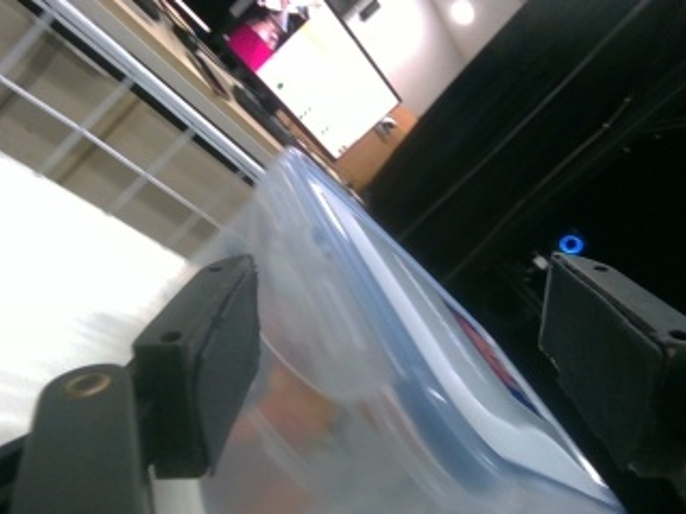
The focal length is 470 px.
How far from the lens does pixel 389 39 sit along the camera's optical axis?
3.32 meters

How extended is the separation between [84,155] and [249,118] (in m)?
0.46

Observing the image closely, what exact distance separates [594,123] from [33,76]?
55.81 inches

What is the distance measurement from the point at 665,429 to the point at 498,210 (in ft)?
4.46

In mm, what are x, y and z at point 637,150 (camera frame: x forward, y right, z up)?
(1340, 871, 313)

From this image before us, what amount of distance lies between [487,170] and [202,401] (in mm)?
1320

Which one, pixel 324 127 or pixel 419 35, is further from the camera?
pixel 419 35

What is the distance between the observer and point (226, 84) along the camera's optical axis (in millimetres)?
1389

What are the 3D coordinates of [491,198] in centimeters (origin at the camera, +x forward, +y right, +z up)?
(133.4, 43.2, 17.1)

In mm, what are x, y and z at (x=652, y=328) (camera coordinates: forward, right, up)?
(69, 47, -11)

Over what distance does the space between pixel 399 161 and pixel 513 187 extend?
0.76 meters

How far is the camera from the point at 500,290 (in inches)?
55.13

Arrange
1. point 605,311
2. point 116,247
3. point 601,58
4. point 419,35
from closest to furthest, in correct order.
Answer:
point 605,311 → point 116,247 → point 601,58 → point 419,35

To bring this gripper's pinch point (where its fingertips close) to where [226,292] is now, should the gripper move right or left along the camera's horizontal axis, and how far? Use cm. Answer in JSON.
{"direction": "left", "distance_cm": 3.4}

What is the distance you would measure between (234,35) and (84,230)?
1.47 meters

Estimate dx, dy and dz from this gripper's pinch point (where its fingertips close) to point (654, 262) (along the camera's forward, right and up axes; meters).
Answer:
(1.097, 0.820, -0.007)

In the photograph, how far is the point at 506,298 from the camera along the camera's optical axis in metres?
1.38

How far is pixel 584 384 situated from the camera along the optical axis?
0.290 ft

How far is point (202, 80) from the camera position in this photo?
120.9cm

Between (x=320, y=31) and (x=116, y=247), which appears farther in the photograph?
(x=320, y=31)

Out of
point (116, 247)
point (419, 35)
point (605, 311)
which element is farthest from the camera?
point (419, 35)

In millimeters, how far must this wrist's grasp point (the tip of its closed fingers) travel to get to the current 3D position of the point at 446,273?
1318

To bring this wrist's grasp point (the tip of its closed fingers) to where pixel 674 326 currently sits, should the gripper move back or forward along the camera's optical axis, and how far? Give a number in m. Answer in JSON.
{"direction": "back", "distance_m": 0.044}

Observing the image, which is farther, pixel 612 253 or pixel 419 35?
pixel 419 35

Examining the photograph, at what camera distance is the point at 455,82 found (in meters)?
1.90

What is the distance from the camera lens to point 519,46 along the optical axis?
1742 mm

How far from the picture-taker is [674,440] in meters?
0.07
